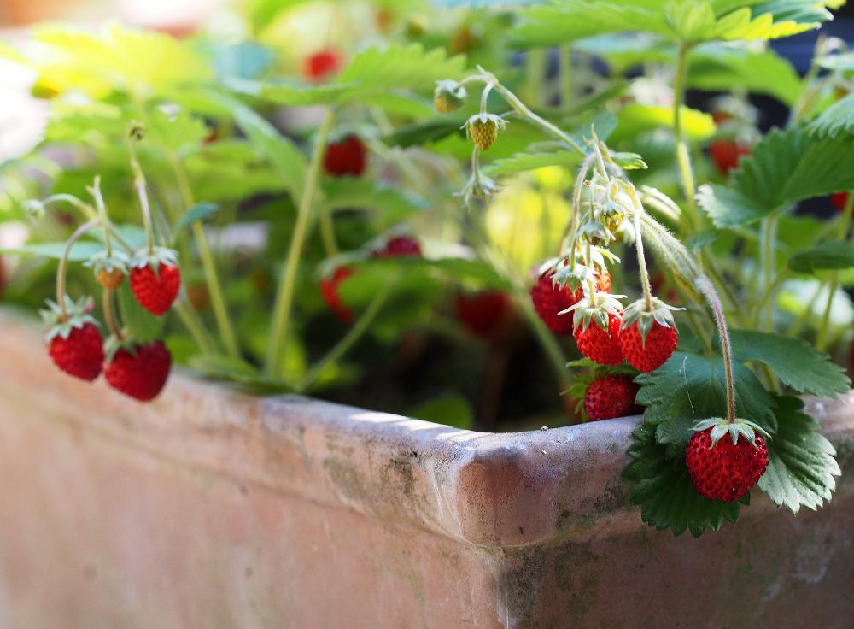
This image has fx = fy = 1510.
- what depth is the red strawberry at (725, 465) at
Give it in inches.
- roughly 10 in
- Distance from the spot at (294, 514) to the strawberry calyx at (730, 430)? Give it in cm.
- roughly 10 cm
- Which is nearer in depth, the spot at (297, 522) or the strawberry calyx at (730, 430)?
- the strawberry calyx at (730, 430)
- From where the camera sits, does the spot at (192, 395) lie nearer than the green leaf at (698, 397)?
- no
